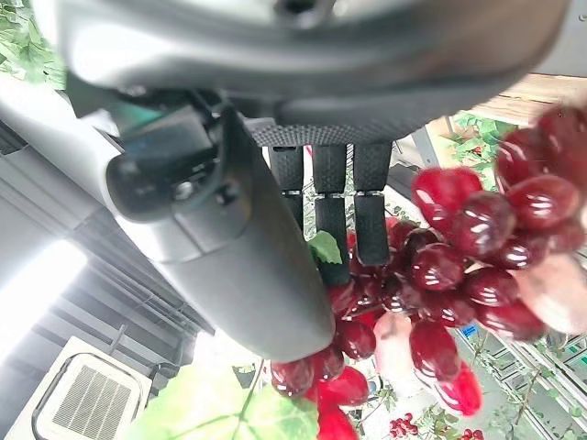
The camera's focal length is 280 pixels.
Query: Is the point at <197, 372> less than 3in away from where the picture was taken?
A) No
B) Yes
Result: A
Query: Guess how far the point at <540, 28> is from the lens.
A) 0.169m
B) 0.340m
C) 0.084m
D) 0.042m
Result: D
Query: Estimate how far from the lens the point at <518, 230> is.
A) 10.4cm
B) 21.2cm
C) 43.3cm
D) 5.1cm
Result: A
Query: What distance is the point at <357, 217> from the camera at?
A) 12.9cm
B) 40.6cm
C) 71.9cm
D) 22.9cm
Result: A
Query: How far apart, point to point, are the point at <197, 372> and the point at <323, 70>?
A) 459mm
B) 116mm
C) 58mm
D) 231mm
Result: B
